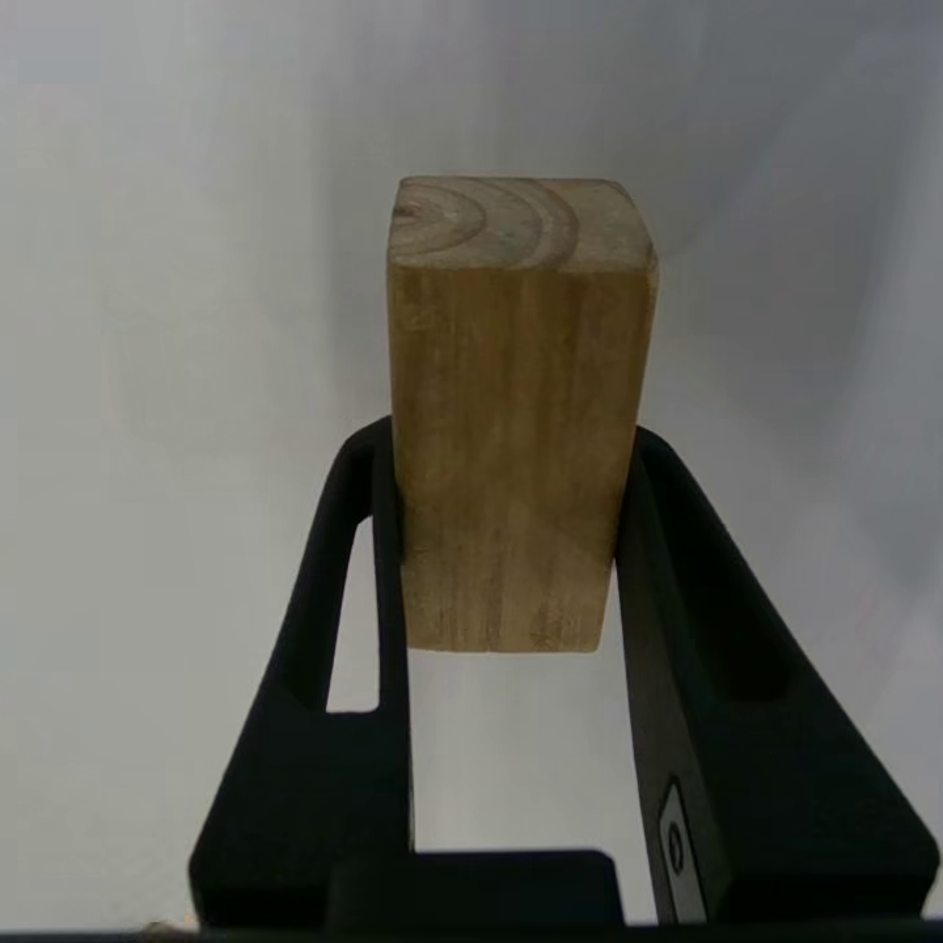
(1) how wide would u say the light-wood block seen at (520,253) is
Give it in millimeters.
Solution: ~28 mm
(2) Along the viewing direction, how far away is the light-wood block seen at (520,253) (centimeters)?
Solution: ~8.9 cm
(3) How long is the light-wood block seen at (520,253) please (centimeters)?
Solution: ~6.2 cm
